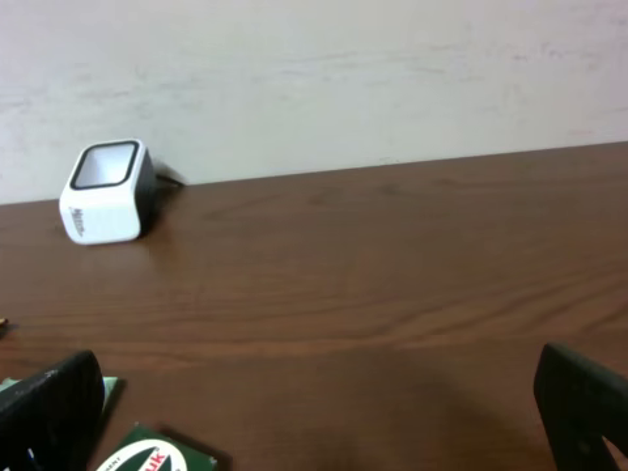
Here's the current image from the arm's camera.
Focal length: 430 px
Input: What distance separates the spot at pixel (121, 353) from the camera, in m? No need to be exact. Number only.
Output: 0.33
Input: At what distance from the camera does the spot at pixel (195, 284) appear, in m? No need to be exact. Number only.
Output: 0.40
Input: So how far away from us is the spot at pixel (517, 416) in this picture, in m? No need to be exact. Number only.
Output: 0.25
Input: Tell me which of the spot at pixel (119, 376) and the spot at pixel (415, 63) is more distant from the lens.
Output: spot at pixel (415, 63)
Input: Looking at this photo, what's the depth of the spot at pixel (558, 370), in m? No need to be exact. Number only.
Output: 0.09
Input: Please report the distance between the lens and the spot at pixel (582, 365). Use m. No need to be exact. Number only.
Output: 0.08
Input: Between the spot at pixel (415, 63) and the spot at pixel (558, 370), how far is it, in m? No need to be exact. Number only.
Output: 0.50
